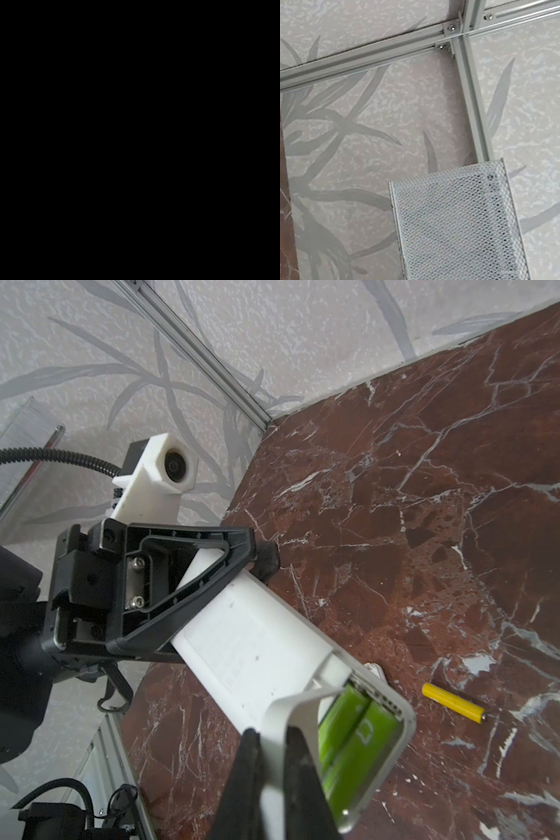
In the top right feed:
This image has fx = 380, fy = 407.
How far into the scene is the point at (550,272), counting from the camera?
Around 28.4 inches

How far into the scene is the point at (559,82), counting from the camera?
Around 31.5 inches

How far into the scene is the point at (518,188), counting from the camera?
Around 29.8 inches

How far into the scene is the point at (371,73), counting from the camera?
Around 31.8 inches

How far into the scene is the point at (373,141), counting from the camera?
Around 30.6 inches

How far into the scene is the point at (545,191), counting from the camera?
Around 29.7 inches

